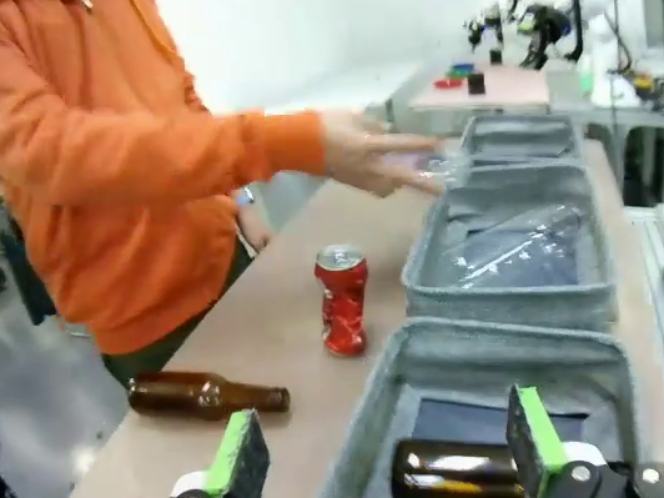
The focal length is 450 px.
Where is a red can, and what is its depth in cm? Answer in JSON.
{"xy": [341, 266], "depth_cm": 45.2}
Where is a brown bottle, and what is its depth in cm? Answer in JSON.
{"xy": [205, 396], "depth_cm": 44.7}
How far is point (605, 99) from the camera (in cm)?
159.4
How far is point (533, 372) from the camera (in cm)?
40.2
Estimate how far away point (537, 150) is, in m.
0.883
